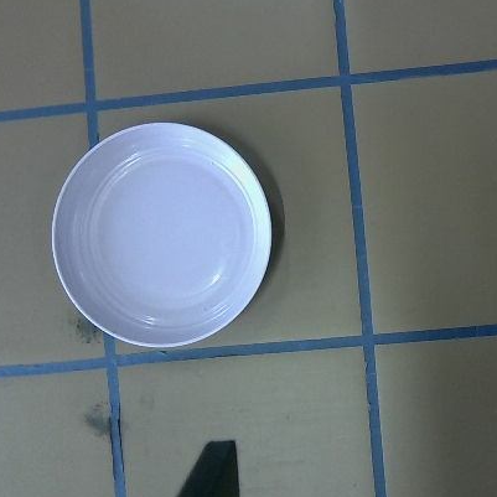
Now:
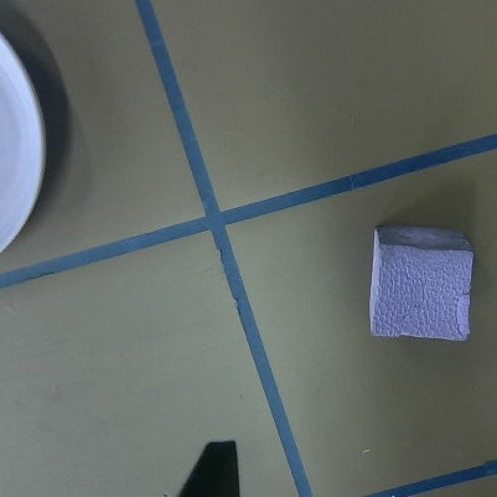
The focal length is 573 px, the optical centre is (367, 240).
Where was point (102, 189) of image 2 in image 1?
[291, 300]
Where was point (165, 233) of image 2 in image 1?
[328, 342]
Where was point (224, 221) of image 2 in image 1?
[375, 341]
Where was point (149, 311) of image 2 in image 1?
[301, 399]
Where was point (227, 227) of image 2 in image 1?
[376, 346]
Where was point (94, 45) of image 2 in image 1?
[313, 201]
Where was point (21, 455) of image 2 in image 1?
[169, 496]
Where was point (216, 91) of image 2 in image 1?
[390, 247]
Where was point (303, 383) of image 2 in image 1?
[406, 483]
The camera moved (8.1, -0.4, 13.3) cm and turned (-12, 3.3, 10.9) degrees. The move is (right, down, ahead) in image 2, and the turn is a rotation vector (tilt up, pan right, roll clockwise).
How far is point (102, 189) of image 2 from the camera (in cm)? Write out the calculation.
Match in image 1: (291, 300)
Lens distortion: small
Corrected for the turn = (291, 300) rotated by (12, -3.3, -10.9) degrees = (259, 197)
Parallax in x = 259 - 102 = 157 px
Pixels from centre = 259 - 367 = -108 px
Depth = (focal length × move right - pixels from centre × move ahead) / parallax = (573 × 8.1 - (-108) × 13.3) / 157 = (4641.3 - (-1436.4)) / 157 = 6077.7 / 157 = 38.7 cm
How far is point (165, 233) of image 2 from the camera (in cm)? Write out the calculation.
Match in image 1: (328, 342)
Lens distortion: small
Corrected for the turn = (328, 342) rotated by (12, -3.3, -10.9) degrees = (304, 230)
Parallax in x = 304 - 165 = 139 px
Pixels from centre = 304 - 367 = -63 px
Depth = (focal length × move right - pixels from centre × move ahead) / parallax = (573 × 8.1 - (-63) × 13.3) / 139 = (4641.3 - (-837.9)) / 139 = 5479.2 / 139 = 39.4 cm
